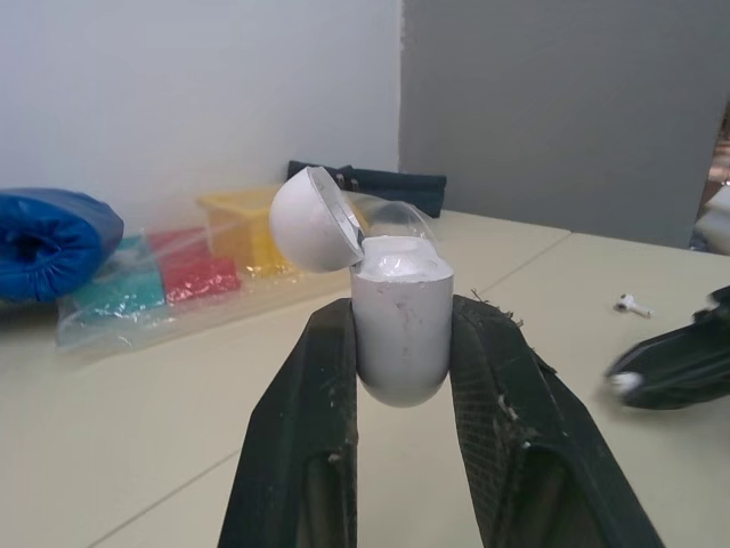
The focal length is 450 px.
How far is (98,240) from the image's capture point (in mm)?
387

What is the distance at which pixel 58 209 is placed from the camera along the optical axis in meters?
0.371

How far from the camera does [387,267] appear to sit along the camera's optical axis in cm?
8.1

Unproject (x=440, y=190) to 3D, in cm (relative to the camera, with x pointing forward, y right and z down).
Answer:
(79.0, 13.3, -15.2)

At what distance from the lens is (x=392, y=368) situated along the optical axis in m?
0.083

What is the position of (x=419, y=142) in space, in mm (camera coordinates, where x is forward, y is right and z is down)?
(906, 109, -273)

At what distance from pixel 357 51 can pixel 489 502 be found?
0.872 meters

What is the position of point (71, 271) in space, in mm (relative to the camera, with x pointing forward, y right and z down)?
(378, -253, -4)

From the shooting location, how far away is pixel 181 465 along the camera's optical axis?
0.712 feet

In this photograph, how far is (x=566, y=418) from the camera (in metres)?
0.061

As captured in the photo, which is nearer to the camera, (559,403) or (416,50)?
(559,403)

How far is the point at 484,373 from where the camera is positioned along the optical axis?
0.223 feet

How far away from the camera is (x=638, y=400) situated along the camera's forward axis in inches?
8.99

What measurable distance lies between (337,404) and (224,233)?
18.29 inches

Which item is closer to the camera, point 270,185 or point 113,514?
point 113,514

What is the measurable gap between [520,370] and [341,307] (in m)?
0.037

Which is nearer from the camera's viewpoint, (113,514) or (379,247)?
(379,247)

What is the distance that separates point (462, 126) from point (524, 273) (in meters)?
0.467

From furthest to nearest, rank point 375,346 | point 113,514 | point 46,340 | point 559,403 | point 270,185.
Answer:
point 270,185 > point 46,340 > point 113,514 > point 375,346 > point 559,403

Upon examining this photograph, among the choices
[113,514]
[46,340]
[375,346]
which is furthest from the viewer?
[46,340]

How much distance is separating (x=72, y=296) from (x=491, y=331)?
42.7 cm

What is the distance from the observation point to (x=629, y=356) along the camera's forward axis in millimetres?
243
